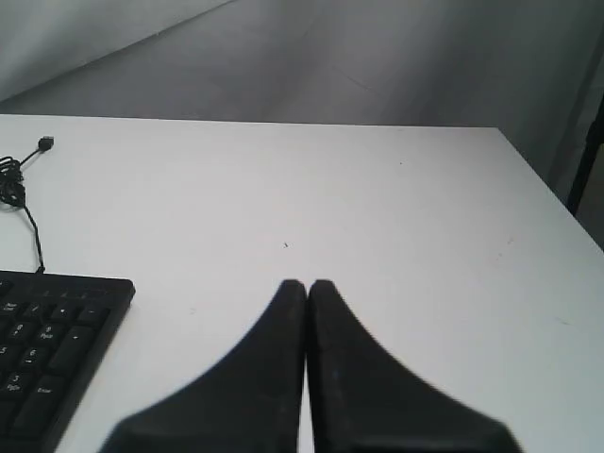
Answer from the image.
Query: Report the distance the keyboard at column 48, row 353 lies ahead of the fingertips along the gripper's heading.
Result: 0.146 m
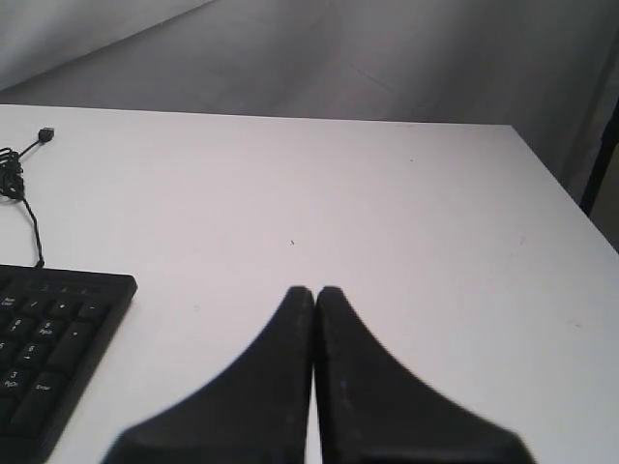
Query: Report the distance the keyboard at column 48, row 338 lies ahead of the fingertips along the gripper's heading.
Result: 0.157 m
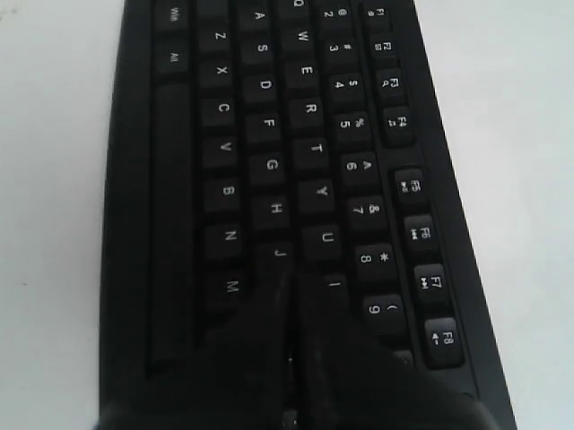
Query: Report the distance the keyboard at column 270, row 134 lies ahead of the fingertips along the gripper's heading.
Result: 0.080 m
